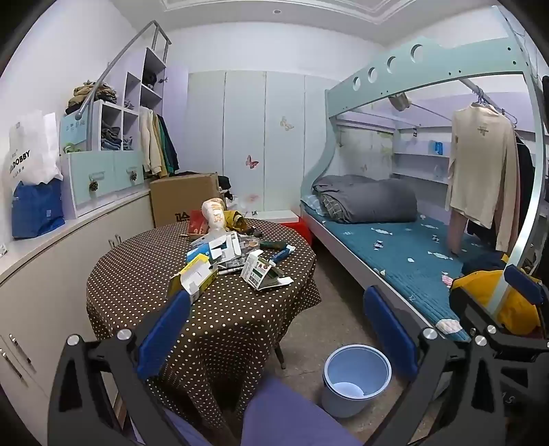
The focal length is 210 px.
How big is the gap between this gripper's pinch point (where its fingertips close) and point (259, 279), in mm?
205

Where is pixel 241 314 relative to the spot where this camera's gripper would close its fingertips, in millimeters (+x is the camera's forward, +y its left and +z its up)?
(150, 50, -85)

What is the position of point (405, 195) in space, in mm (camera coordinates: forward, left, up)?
(1575, -1119, 294)

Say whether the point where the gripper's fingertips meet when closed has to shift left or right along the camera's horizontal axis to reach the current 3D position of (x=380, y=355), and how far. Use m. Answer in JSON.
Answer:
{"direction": "right", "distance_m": 0.387}

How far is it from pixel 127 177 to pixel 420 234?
2059mm

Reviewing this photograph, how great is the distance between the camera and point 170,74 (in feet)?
4.664

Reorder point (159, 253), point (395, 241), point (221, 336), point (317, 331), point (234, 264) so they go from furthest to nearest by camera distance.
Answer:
point (395, 241), point (317, 331), point (159, 253), point (234, 264), point (221, 336)

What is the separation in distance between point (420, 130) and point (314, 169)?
127.6 centimetres

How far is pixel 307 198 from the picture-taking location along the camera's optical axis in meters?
2.054

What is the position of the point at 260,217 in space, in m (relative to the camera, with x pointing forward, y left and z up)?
(1.916, 0.140, 0.111)

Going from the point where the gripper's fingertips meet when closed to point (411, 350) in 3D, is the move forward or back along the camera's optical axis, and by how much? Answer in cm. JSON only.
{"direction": "back", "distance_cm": 6.9}

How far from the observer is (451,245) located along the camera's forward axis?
956mm

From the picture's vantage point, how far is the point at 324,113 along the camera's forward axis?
6.226ft

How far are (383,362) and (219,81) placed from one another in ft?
7.795

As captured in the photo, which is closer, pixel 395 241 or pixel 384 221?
pixel 395 241

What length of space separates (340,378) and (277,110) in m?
2.135

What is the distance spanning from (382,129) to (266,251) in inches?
91.17

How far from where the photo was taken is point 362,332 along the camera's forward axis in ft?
3.409

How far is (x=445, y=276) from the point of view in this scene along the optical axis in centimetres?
76.2

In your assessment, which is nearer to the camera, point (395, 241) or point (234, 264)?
point (234, 264)

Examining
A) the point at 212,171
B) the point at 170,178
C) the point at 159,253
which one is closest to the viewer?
the point at 159,253

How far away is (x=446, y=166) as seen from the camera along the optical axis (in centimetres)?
139.3

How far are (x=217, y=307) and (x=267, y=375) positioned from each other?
0.241 meters

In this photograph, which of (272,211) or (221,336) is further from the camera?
(272,211)

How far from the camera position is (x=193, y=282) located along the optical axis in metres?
0.297

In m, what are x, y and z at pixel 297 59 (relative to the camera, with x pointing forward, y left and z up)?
(1.655, -0.219, 1.763)

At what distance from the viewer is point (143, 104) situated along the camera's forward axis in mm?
1397
